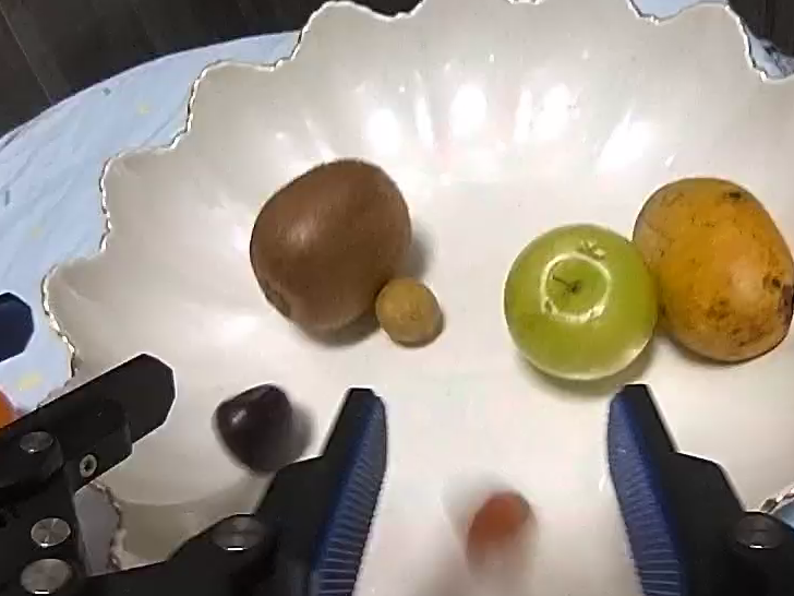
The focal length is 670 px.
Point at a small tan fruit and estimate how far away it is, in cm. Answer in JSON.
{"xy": [407, 312], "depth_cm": 23.0}
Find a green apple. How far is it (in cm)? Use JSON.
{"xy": [579, 301], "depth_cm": 19.4}
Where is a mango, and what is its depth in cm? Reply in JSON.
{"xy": [718, 269], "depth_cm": 19.3}
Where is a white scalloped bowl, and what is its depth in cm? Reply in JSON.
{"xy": [268, 110], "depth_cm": 29.4}
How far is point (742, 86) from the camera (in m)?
0.243
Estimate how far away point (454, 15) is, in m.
0.304
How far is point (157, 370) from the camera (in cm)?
14.8
